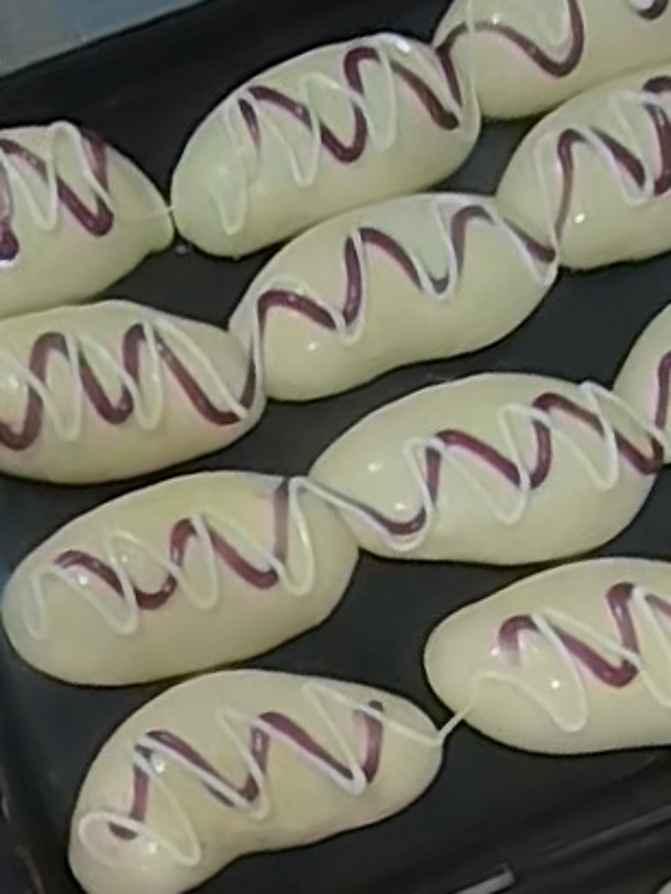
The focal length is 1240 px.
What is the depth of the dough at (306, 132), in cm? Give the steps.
Endpoints: (168, 193), (469, 83)
Physical size ≈ 14.2 cm
Apparent size = √((469 − 168)² + (193 − 83)²) = 320 px
Distance from the camera = focal length × physical size ÷ apparent size = 1240 × 14.2 ÷ 320 = 55.0 cm
